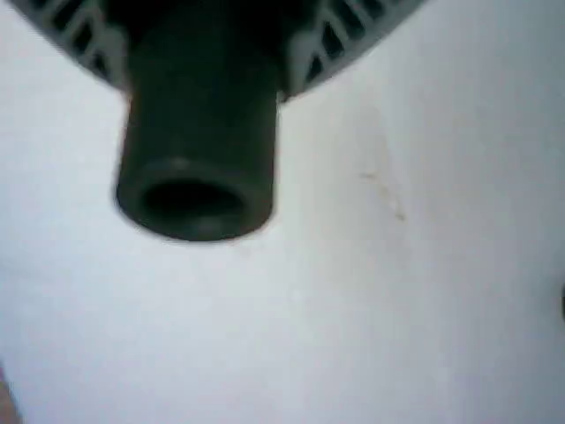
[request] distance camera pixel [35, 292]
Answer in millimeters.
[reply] 259 millimeters
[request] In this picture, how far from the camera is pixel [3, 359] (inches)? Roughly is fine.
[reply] 10 inches
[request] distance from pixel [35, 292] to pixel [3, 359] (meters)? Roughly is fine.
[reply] 0.05 meters
